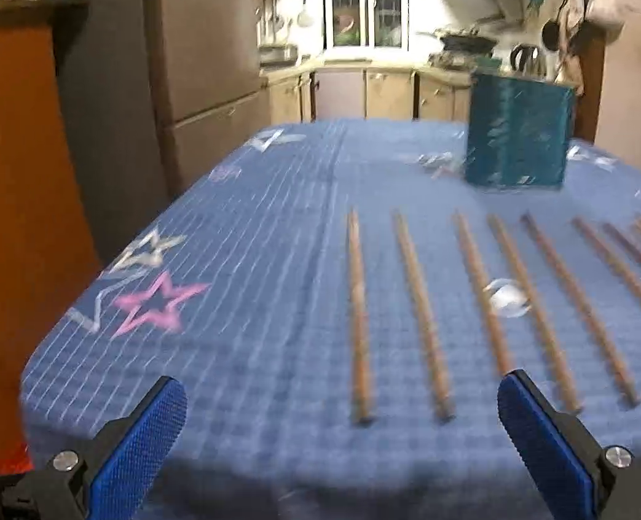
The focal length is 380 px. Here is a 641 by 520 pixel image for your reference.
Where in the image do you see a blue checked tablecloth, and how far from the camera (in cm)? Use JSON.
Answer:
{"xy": [267, 251], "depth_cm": 30.6}

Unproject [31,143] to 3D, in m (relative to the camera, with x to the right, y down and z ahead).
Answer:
(-0.607, -0.248, 0.590)

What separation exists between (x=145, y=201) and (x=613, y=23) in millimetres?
1714

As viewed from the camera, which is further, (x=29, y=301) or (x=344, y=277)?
(x=29, y=301)

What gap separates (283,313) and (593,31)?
1.64 meters

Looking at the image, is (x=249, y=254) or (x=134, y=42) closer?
(x=249, y=254)

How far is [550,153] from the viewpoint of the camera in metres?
0.39

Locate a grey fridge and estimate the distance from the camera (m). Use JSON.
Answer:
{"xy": [199, 24], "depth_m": 0.749}

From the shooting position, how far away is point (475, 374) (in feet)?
0.59

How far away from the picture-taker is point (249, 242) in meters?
0.32

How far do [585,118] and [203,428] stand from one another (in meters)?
1.69

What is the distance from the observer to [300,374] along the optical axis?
191 millimetres

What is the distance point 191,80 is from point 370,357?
820 millimetres

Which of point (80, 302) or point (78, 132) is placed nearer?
point (80, 302)

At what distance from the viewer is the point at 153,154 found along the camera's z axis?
30.97 inches

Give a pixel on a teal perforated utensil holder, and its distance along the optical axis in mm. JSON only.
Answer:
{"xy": [519, 131], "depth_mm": 373}

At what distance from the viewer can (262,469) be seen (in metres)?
0.14

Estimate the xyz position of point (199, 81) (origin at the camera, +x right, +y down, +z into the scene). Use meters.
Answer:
(-0.298, -0.433, 0.813)

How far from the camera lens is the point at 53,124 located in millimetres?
643

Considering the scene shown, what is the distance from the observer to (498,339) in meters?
0.20
